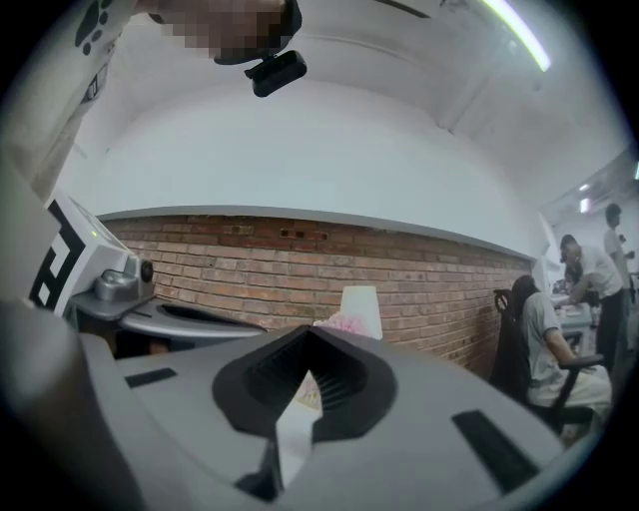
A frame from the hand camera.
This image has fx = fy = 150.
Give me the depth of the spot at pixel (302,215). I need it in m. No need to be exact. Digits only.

0.63

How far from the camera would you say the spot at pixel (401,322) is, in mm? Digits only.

625

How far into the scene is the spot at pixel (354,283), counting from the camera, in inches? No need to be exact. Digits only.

26

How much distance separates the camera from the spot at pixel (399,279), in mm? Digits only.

679

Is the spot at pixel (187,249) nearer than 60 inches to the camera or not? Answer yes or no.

yes

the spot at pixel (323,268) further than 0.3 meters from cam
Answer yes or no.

yes

